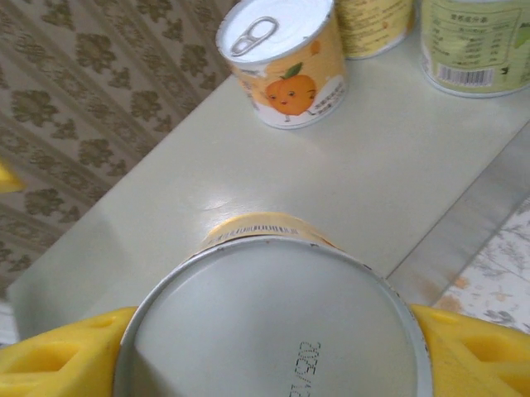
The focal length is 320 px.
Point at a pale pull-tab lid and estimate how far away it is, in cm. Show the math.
Position in the image: (247, 41)
Edge pixels: (231, 55), (274, 18)
Size in the image = √((274 − 231)² + (55 − 18)²) = 57 px
True size ≈ 3.4 cm
Depth = focal length × true size ÷ size in the image = 320 × 3.4 ÷ 57 = 19.1 cm
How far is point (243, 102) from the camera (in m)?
0.26
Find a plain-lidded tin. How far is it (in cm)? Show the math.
Position in the image: (271, 313)
Edge pixels: (142, 305), (405, 305)
Size in the image = 405 − 142 = 263 px
True size ≈ 6.0 cm
Depth = focal length × true size ÷ size in the image = 320 × 6.0 ÷ 263 = 7.3 cm
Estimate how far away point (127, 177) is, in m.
0.27
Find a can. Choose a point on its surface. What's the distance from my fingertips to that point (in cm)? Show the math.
Where the fingertips would meet: at (271, 321), depth ≈ 9.3 cm
Can: at (280, 47), depth ≈ 18.2 cm
Forward = object depth − fingertip depth = 18.2 − 9.3 = 8.9 cm
Right of the fingertips ≈ 0.6 cm
Down from the fingertips ≈ -12.1 cm
Straight-line distance = √(forward² + right² + down²) = √(8.9² + 0.6² + (-12.1)²) = 15.0 cm
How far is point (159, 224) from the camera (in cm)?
23.4
